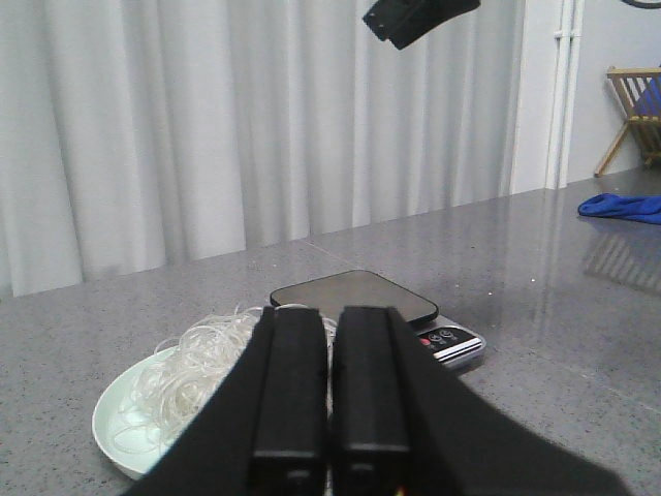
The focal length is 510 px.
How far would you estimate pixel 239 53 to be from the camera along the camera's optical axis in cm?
77.0

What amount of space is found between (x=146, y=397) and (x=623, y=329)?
474 millimetres

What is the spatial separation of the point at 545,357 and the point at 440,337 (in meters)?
0.10

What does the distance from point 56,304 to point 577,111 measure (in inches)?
46.01

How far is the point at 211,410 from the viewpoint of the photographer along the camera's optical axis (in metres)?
0.08

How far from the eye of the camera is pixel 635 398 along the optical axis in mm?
421

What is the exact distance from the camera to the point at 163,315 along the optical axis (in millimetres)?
595

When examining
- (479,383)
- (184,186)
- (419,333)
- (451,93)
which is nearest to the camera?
(479,383)

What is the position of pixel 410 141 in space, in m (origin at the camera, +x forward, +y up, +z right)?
(0.990, 0.164, 0.155)

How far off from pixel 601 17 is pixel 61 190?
1.20 metres

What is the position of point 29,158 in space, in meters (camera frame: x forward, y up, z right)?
(0.631, 0.082, -0.373)

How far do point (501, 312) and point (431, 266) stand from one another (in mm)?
166

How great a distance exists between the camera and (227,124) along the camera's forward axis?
0.77 meters

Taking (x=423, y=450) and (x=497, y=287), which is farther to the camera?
(x=497, y=287)

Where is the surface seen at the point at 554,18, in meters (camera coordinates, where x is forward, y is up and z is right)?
(1.125, 0.455, 0.490)

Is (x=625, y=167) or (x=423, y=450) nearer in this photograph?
(x=423, y=450)

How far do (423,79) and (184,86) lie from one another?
45.2 centimetres

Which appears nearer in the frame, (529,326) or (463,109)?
(529,326)

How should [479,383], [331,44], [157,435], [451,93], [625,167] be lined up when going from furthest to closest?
[625,167] → [451,93] → [331,44] → [479,383] → [157,435]

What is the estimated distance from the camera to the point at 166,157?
0.76 meters

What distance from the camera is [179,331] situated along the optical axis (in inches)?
21.79

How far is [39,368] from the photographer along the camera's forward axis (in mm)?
487

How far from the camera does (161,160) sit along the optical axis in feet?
2.45
